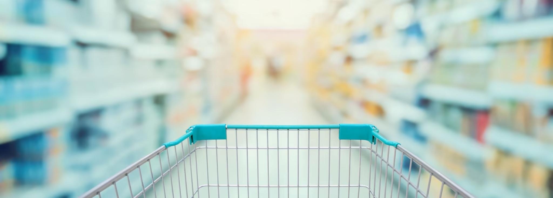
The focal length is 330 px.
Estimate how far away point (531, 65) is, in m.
0.626
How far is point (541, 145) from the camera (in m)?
0.605
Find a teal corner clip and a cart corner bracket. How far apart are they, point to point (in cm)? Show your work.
Teal corner clip: pixel (201, 134), depth ~ 66.5 cm
Cart corner bracket: pixel (358, 132), depth ~ 66.8 cm
Difference across the image ~ 31.6 cm
Depth difference = 66.8 - 66.5 = 0.3 cm
Total distance = sqrt(difference across the image**2 + depth difference**2) = sqrt(31.6**2 + 0.3**2) = 31.6 cm
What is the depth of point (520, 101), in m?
0.649
